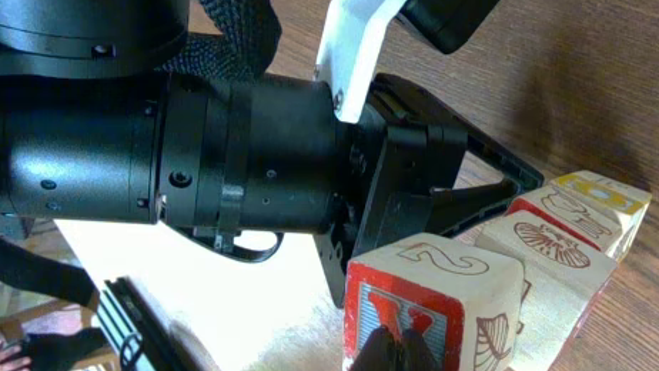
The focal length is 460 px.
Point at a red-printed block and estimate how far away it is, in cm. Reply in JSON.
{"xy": [430, 284], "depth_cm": 9.2}
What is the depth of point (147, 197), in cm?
13.7
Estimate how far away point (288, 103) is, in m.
0.150
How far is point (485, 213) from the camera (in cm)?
20.6
